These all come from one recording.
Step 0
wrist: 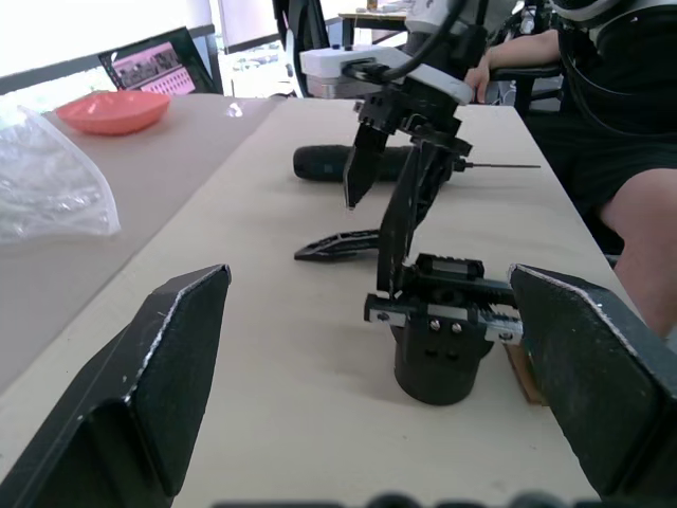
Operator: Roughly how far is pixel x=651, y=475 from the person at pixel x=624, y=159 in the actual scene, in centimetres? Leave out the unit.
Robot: 91.1
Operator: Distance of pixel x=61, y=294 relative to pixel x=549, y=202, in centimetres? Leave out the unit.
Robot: 43.7
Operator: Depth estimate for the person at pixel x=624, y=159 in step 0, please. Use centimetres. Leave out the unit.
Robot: 79.3
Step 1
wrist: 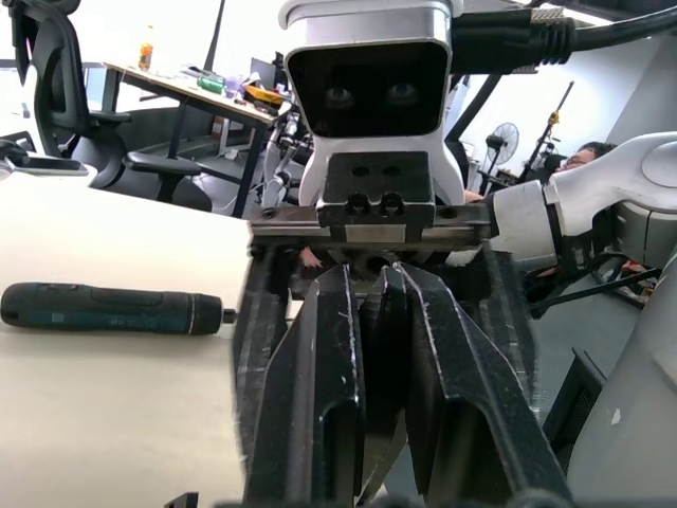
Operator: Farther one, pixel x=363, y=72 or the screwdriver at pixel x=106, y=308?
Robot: screwdriver at pixel x=106, y=308
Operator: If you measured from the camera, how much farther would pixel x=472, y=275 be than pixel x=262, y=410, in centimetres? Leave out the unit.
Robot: 7.8
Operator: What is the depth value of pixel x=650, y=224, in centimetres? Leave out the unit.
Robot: 24.0
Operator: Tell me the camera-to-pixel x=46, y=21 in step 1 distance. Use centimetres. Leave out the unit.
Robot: 122.5
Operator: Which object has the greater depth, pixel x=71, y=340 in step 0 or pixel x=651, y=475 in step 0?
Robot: pixel x=71, y=340 in step 0
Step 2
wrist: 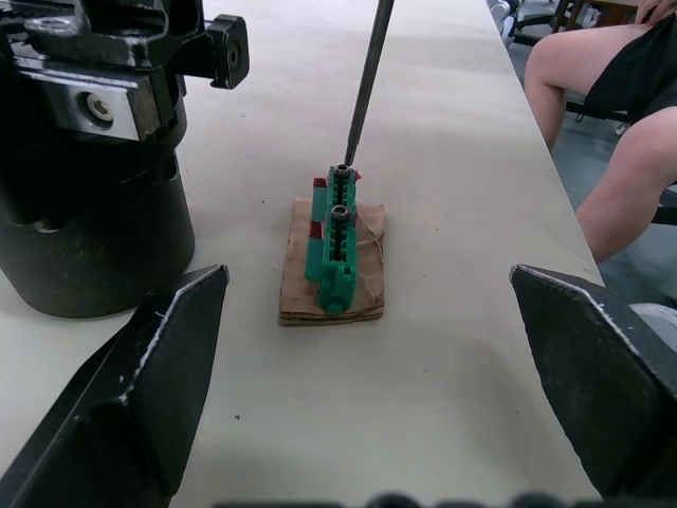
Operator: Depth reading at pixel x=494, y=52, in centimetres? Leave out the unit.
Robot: 28.0
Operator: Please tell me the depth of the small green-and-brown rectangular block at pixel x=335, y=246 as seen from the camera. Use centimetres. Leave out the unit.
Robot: 11.1
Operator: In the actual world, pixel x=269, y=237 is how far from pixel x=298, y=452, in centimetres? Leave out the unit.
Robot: 6.5
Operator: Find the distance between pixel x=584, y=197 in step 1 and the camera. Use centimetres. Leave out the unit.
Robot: 26.7
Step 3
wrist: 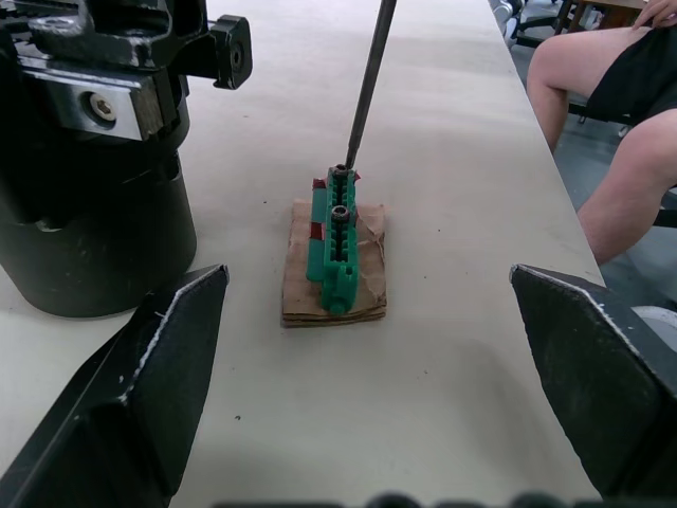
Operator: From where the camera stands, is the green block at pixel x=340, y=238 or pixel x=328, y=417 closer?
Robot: pixel x=328, y=417
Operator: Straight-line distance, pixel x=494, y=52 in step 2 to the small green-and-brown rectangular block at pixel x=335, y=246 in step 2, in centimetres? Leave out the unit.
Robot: 23.8
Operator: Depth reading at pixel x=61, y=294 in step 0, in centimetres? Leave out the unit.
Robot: 31.4
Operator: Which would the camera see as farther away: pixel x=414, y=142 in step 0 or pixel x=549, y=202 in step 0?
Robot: pixel x=549, y=202 in step 0
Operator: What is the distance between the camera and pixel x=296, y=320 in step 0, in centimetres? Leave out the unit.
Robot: 28.3
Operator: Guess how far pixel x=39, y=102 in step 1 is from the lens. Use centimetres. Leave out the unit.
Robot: 134.2
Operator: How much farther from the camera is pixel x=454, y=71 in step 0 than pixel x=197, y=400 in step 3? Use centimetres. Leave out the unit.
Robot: 19.2
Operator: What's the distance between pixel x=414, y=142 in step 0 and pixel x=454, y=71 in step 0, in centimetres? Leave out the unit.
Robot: 5.3
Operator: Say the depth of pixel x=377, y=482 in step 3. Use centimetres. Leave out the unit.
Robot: 8.3
